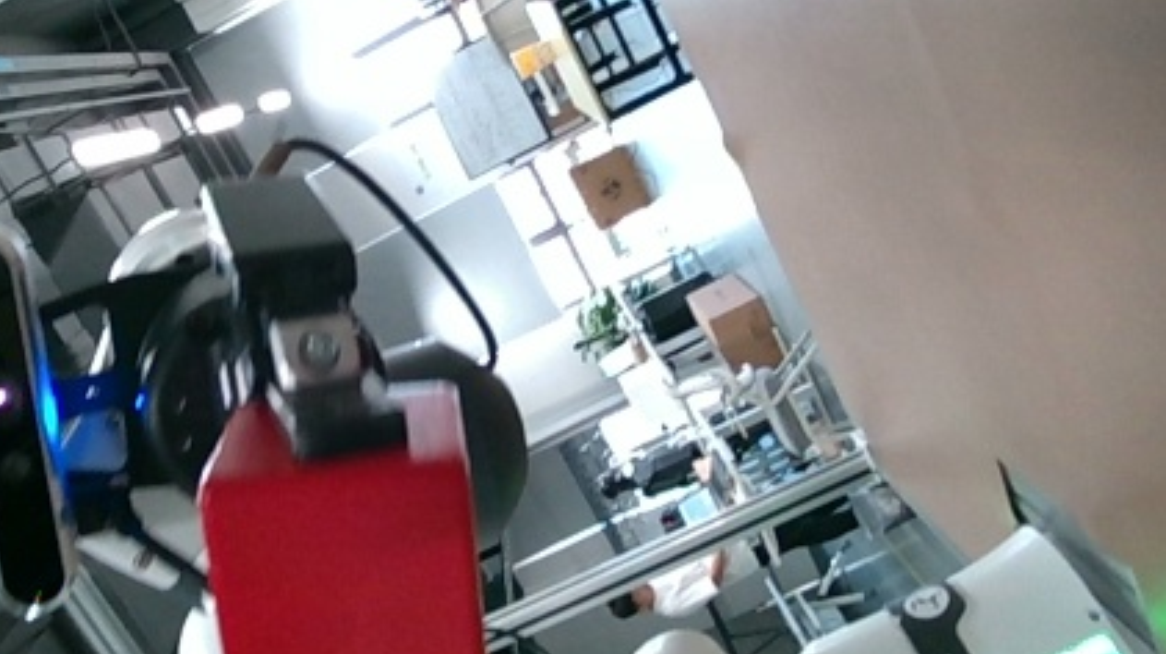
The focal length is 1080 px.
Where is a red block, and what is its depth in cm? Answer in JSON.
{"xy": [342, 558], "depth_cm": 24.4}
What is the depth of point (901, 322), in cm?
105.4
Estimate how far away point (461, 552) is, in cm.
24.5
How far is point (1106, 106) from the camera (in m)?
0.505
